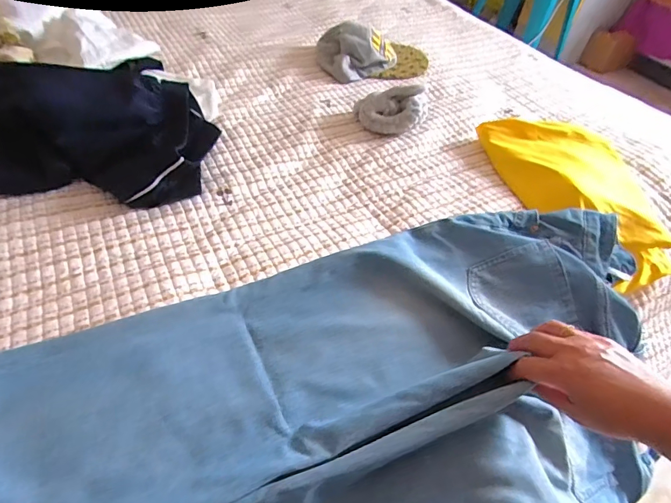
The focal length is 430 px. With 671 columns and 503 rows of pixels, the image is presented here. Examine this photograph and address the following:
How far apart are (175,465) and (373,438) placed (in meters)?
0.174

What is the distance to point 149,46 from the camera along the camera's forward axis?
770 mm

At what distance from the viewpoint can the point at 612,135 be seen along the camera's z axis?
798 millimetres

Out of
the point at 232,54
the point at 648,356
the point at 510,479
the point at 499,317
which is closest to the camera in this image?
the point at 510,479

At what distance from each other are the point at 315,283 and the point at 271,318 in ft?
0.213

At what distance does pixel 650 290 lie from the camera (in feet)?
2.061

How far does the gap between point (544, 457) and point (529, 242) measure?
0.249m

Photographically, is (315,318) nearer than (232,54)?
Yes

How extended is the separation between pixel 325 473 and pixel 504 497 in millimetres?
160

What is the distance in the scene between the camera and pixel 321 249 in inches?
21.53

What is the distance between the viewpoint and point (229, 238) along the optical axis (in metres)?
0.556

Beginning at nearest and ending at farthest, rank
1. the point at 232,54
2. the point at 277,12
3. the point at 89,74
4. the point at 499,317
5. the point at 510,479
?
1. the point at 510,479
2. the point at 499,317
3. the point at 89,74
4. the point at 232,54
5. the point at 277,12

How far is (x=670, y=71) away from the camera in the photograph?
2037 mm

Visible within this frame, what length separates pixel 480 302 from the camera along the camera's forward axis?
514 mm

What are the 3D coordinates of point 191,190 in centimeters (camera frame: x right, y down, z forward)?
(-20.0, -8.5, 59.6)

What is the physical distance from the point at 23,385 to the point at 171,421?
0.439 ft

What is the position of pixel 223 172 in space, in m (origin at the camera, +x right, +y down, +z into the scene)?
(-0.170, -0.120, 0.655)

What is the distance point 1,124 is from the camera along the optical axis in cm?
55.3

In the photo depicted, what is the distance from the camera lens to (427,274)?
1.663 feet

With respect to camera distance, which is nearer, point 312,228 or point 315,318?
point 315,318

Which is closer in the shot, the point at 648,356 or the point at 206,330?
the point at 206,330

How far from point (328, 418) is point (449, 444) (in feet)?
0.386

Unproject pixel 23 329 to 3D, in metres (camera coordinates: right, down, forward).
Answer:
(-0.319, 0.079, 0.440)
